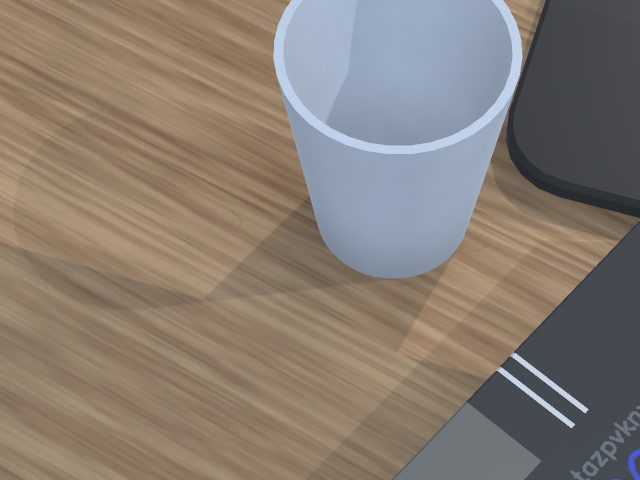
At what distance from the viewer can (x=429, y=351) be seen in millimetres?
631

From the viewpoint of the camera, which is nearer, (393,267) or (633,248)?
(633,248)

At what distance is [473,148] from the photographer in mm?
571

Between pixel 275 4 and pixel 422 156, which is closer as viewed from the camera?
pixel 422 156

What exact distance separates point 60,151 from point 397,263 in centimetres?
13.2

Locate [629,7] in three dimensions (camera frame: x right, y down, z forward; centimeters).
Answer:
(11.3, -8.5, 69.0)

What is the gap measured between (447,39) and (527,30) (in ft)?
0.30

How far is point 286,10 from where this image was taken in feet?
1.92

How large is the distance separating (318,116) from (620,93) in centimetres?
11.5

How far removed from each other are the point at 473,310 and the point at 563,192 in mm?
55

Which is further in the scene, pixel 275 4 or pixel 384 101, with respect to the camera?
pixel 275 4

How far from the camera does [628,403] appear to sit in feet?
1.81

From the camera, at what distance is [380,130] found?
658mm

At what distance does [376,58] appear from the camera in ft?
2.06

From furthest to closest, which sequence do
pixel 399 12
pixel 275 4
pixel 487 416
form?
pixel 275 4
pixel 399 12
pixel 487 416

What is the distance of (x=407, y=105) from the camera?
0.65 meters

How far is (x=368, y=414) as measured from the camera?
62.0 cm

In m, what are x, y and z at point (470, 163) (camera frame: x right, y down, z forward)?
(0.046, -0.024, 0.581)

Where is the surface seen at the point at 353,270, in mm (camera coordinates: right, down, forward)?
(12, 10, 647)

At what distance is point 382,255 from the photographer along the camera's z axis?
62.8 cm

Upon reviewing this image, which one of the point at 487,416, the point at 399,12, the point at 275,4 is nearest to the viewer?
the point at 487,416

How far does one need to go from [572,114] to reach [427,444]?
0.17 metres

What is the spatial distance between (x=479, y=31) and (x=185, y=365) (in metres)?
0.15
